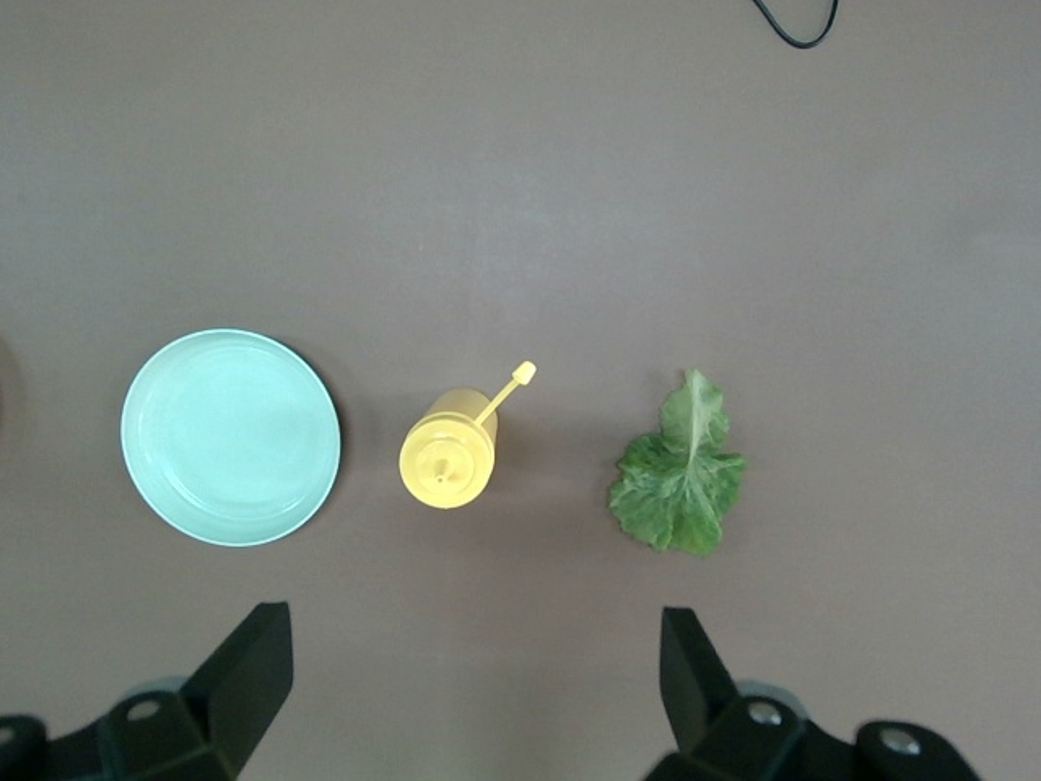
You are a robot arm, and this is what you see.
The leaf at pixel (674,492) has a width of 0.106 m.
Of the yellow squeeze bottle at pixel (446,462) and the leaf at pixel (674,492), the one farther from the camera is the leaf.
